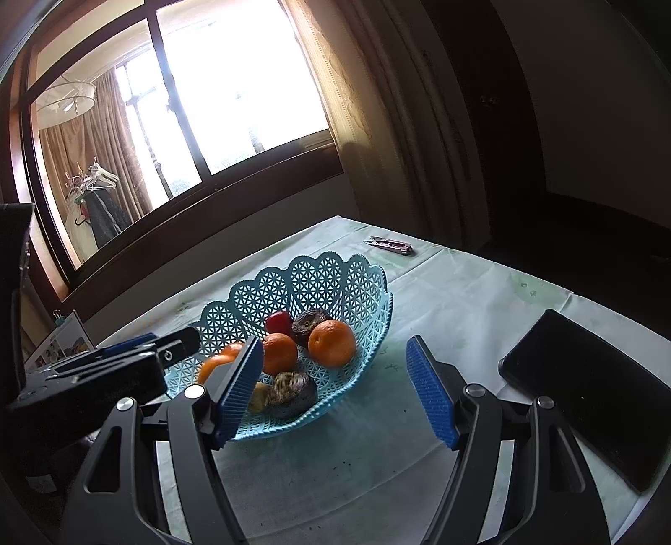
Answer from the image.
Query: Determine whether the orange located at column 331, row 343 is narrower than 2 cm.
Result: No
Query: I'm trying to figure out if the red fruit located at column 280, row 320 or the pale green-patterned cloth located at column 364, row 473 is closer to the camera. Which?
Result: It looks like the pale green-patterned cloth is nearer.
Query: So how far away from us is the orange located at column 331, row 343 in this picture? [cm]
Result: The camera is 18.8 cm from the orange located at column 331, row 343.
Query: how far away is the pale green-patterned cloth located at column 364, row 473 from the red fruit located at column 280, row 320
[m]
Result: Approximately 0.170 m.
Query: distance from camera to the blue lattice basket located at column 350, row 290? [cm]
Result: The depth is 24.9 cm.
